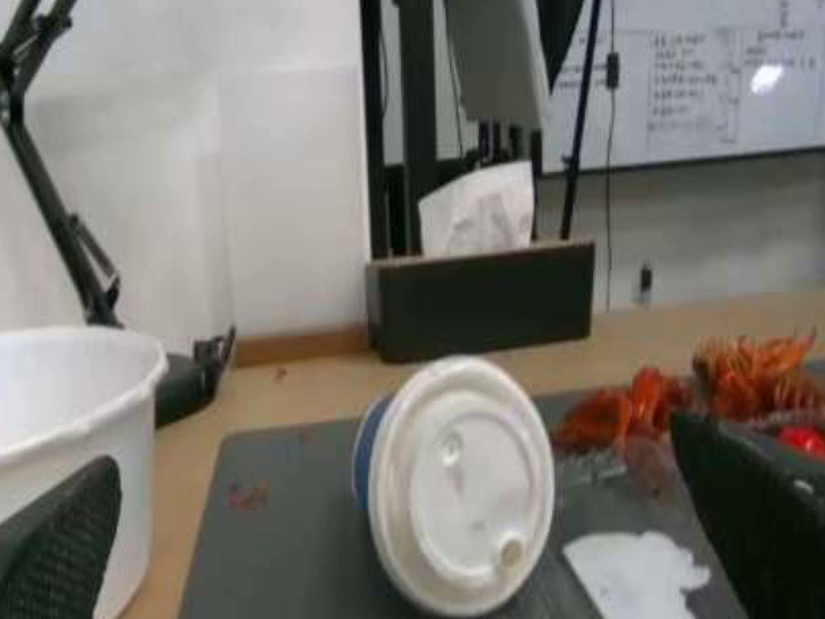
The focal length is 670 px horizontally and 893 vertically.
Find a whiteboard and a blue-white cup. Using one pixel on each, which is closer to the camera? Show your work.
Whiteboard: at (760, 22), depth ≈ 243.5 cm
Blue-white cup: at (457, 498), depth ≈ 29.6 cm
Comparison: 29.6 < 243.5
Closer: blue-white cup
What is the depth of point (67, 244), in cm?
62.2
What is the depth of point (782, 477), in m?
0.092
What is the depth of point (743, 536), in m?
0.101
